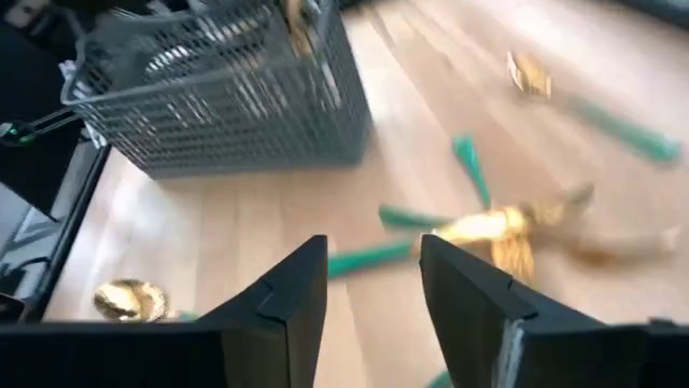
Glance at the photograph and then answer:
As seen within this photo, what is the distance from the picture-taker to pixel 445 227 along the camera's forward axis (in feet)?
0.908

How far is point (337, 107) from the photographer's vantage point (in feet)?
1.048

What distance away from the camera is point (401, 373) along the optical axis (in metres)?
0.231

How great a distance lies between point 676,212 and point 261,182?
36.2cm

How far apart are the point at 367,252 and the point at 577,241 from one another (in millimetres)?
151

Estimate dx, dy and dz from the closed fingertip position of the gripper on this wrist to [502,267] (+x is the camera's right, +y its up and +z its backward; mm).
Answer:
(103, -35, -138)

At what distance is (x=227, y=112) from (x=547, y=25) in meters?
0.387

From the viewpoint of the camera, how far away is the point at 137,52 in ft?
1.421

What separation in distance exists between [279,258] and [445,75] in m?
0.285

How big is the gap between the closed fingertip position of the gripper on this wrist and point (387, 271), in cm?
17.9

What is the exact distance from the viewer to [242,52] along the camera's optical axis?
0.406 metres

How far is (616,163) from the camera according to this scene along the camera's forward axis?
10.88 inches

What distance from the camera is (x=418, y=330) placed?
245 mm

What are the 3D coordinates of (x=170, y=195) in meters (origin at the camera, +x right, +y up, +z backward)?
(-0.218, -0.004, -0.439)

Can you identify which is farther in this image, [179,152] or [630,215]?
[179,152]

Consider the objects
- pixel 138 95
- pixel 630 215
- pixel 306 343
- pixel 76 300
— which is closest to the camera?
pixel 306 343

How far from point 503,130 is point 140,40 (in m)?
0.432

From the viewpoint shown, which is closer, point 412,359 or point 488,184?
point 412,359

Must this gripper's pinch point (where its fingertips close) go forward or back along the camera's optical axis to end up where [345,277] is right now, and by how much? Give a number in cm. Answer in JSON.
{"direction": "forward", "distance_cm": 18.0}

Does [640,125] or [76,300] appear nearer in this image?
[640,125]

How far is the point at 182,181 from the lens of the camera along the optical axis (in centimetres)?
44.9

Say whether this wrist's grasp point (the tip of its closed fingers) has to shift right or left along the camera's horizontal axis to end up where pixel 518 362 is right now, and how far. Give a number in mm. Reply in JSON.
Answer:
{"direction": "right", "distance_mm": 19}

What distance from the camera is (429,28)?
500 millimetres

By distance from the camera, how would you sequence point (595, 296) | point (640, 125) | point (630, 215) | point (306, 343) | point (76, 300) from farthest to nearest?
point (76, 300) → point (640, 125) → point (630, 215) → point (595, 296) → point (306, 343)

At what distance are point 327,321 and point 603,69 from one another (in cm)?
35.7

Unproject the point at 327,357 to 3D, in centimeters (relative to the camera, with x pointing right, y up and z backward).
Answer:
(-1.1, -11.9, -25.2)

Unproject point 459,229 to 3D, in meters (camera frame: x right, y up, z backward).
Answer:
(0.088, -0.028, -0.264)
